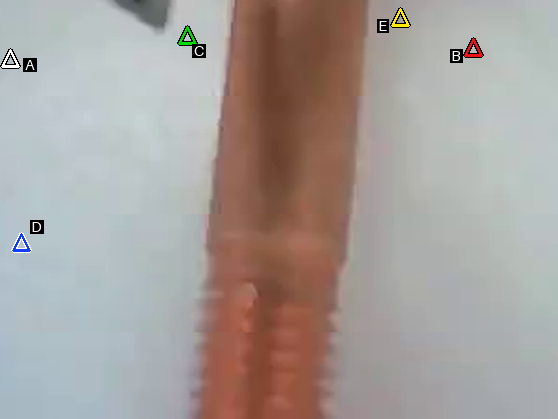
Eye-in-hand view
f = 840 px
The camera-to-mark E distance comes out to 5.1 inches.
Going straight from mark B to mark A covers 2.9 inches.
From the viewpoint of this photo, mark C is 5.2 inches away.
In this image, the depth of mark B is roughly 5.2 inches.
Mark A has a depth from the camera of 5.2 inches.
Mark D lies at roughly 5.8 inches from the camera.
